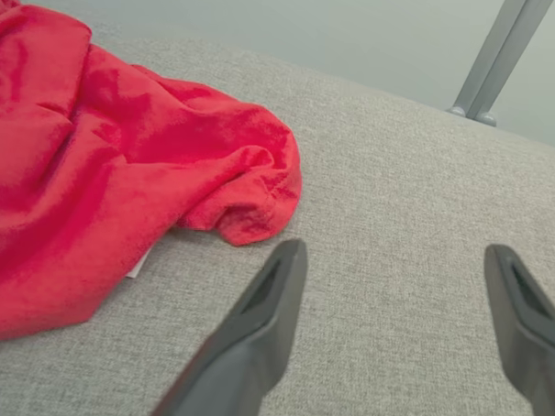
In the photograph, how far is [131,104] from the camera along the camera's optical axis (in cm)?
23.8

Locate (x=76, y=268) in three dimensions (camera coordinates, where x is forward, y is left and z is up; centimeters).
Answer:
(17.7, 7.0, -2.2)

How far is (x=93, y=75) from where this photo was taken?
0.248 m

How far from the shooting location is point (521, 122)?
660mm

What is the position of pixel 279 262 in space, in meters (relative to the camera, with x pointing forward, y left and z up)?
(0.102, -0.001, -0.012)

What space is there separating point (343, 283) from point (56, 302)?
11.3cm

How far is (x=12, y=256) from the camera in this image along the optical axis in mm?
171

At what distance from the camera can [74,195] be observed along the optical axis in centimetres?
19.4

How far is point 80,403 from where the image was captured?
0.161m

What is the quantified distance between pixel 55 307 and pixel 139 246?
0.114 ft

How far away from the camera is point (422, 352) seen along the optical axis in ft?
0.626

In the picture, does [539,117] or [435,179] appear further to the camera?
[539,117]

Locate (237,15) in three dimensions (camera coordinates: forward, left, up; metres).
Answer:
(0.556, 0.044, 0.225)

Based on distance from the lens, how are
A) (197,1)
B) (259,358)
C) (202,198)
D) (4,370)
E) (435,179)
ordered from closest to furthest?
(259,358), (4,370), (202,198), (435,179), (197,1)

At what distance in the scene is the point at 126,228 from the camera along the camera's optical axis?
0.615 ft

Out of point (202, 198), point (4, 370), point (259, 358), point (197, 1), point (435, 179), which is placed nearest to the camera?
point (259, 358)

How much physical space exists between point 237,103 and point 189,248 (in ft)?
0.276

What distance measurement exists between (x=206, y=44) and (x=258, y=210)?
0.207 m

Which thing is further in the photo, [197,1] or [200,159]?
[197,1]

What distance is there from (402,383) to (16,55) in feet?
0.764

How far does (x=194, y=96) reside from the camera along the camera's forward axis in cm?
26.3

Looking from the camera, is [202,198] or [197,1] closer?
[202,198]

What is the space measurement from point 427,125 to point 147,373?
280 millimetres
